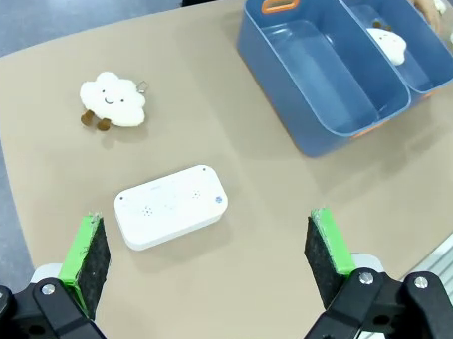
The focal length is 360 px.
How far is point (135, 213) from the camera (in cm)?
41.8
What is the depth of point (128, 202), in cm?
42.3
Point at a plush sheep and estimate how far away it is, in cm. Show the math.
Pixel: (112, 99)
Edge pixels: (82, 102), (145, 99)
Size in the image = √((145 − 82)² + (102 − 99)²) = 63 px
True size ≈ 9.2 cm
Distance from the camera = focal length × true size ÷ size in the image = 360 × 9.2 ÷ 63 = 52.6 cm
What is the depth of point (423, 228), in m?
0.523
